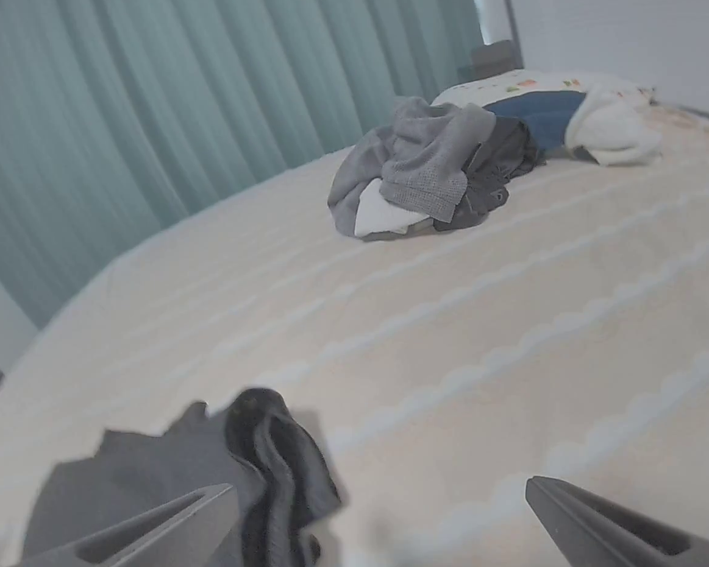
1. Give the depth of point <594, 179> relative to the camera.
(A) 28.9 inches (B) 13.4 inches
B
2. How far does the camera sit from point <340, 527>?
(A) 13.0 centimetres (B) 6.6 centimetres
A
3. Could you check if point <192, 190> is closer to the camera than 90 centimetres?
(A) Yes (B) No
B
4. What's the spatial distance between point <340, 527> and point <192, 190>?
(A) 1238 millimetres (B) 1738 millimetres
B
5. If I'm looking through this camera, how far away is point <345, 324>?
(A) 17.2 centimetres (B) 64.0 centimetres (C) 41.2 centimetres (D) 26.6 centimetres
D
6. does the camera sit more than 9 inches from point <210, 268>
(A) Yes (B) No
A
